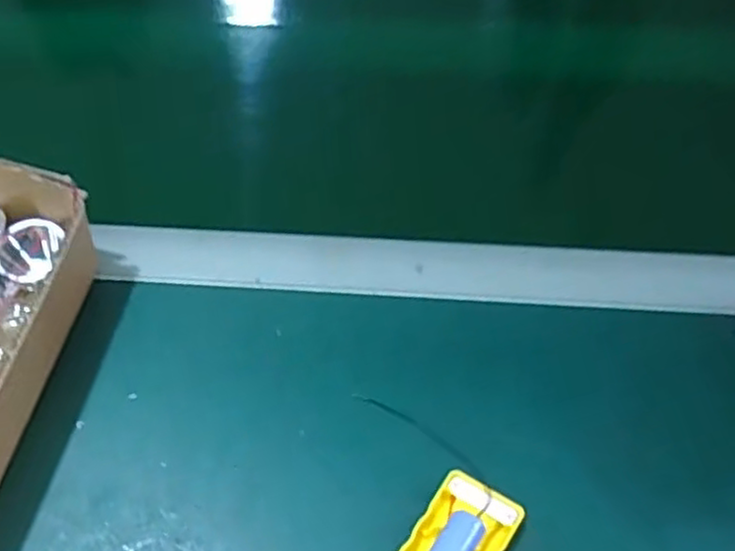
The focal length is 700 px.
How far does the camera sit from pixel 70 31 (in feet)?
3.69

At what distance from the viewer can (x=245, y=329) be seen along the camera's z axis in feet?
1.38

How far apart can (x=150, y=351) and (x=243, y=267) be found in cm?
8.3

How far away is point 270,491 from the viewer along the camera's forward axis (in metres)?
0.37

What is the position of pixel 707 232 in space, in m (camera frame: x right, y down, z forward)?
(0.373, -0.036, 0.857)

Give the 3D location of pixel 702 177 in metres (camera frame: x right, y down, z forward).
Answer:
(0.365, -0.097, 0.864)

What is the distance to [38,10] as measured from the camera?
3.542 ft

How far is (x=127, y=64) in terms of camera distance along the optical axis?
4.040 feet

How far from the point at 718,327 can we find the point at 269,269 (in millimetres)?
273

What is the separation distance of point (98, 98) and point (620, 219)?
0.85m

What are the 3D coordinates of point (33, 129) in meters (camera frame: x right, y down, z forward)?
(-0.563, -0.236, 1.161)

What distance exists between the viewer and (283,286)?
445mm

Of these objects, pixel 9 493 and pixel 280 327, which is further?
pixel 280 327

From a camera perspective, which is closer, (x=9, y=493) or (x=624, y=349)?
(x=9, y=493)

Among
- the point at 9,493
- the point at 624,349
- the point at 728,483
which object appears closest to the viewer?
the point at 9,493

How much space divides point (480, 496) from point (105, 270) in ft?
0.89

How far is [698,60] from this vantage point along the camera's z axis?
0.85m

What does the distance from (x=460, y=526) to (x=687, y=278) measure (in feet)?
0.81

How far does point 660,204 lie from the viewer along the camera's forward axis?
926 millimetres

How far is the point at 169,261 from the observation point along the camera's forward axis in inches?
17.70

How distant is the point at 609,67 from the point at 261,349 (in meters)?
0.73

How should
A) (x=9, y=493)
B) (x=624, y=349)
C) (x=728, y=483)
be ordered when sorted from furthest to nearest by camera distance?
(x=624, y=349) > (x=728, y=483) > (x=9, y=493)
